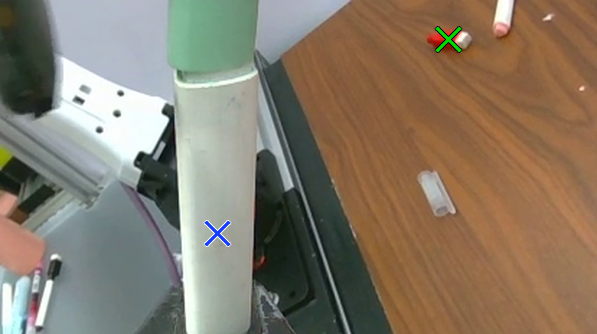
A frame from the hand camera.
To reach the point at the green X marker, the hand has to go right.
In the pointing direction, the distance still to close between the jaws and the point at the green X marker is 364 mm.
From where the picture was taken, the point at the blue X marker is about 92 mm away.
